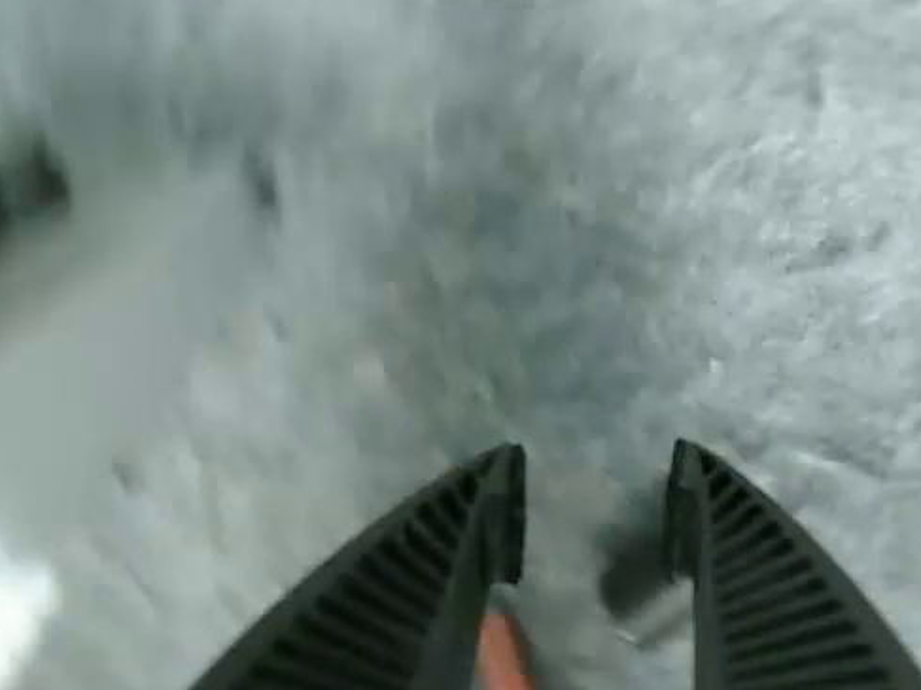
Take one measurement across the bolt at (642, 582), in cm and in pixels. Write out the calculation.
Real size ≈ 2.5 cm
Opposite edges: (625, 519), (659, 643)
Size in the image = √((659 − 625)² + (643 − 519)²) = 129 px
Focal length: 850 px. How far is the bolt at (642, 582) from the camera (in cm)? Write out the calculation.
Distance from the camera = focal length × real size ÷ size in the image = 850 × 2.5 ÷ 129 = 16.5 cm
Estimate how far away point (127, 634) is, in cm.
19.8
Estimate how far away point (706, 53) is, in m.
0.188
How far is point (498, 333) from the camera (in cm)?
18.8
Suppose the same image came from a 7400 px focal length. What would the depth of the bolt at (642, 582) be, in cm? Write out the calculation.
Distance from the camera = focal length × real size ÷ size in the image = 7400 × 2.5 ÷ 129 = 143.4 cm
